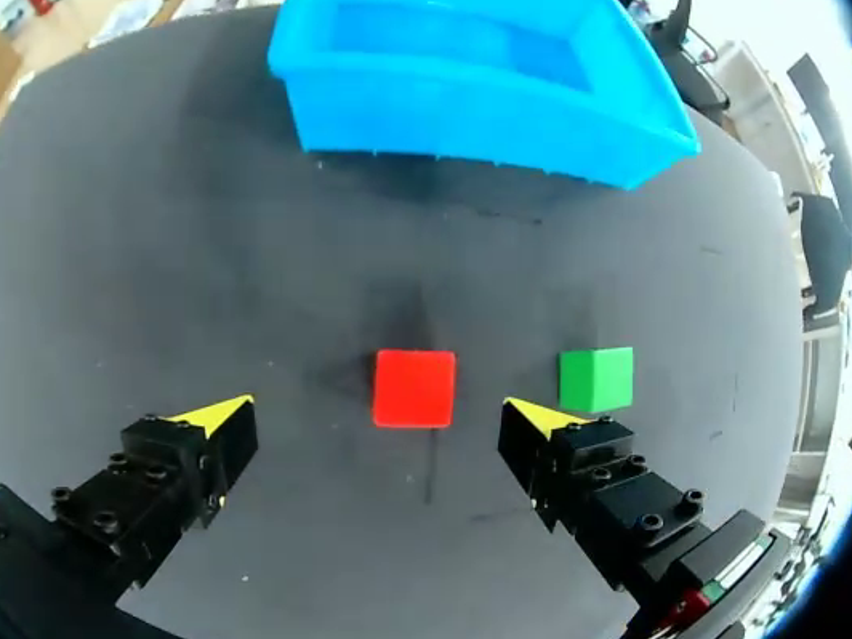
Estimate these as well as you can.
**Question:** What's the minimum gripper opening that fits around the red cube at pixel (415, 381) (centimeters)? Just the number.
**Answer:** 3.0

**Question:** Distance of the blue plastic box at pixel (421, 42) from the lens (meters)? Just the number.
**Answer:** 0.191

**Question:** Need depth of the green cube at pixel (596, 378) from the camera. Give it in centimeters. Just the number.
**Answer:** 12.7

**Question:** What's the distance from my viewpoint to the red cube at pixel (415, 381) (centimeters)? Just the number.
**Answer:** 12.1

